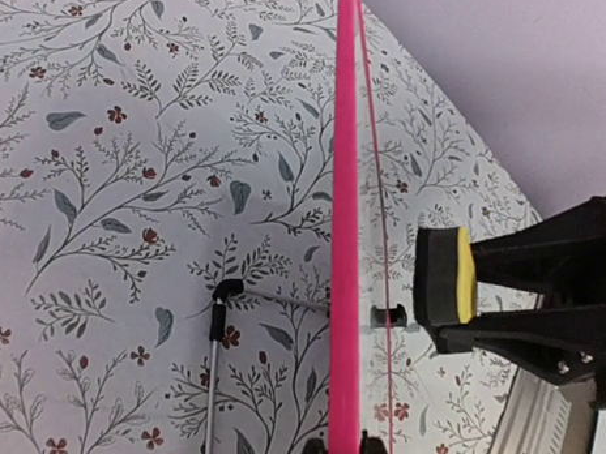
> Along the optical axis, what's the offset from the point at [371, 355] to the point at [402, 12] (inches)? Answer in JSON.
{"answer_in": 13}
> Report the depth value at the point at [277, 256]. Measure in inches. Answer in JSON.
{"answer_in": 14}
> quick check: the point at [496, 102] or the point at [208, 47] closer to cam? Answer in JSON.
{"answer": "point at [208, 47]"}
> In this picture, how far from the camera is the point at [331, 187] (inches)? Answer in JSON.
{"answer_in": 17}
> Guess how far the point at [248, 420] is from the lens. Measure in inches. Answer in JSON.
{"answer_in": 11}
